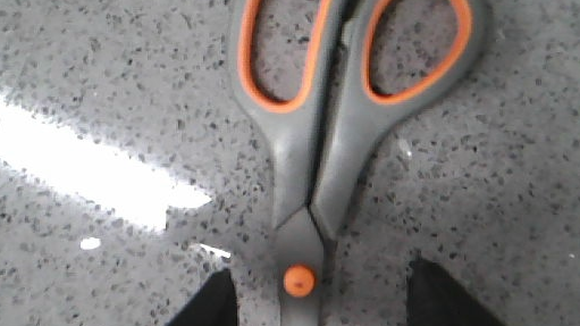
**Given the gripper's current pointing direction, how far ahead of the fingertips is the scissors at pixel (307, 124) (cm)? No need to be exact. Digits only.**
7

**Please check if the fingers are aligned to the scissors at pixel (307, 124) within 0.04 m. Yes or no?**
Yes.

